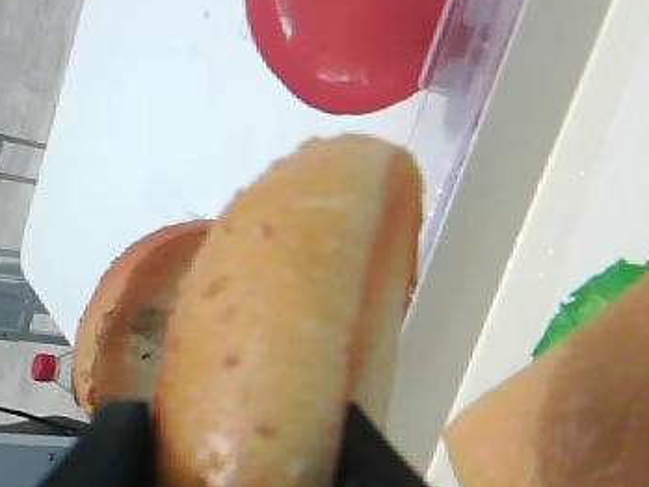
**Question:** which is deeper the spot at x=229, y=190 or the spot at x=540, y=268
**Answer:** The spot at x=229, y=190

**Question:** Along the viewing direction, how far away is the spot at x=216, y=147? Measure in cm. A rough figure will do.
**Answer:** Approx. 47 cm

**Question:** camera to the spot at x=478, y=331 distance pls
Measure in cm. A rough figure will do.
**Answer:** Approx. 29 cm

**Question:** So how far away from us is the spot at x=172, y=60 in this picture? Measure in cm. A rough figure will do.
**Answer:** Approx. 53 cm

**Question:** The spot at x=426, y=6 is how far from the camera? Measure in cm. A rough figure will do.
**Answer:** Approx. 30 cm

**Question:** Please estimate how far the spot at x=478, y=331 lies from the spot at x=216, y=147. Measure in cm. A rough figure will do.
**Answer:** Approx. 22 cm

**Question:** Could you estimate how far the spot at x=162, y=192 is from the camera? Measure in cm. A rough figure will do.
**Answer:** Approx. 51 cm

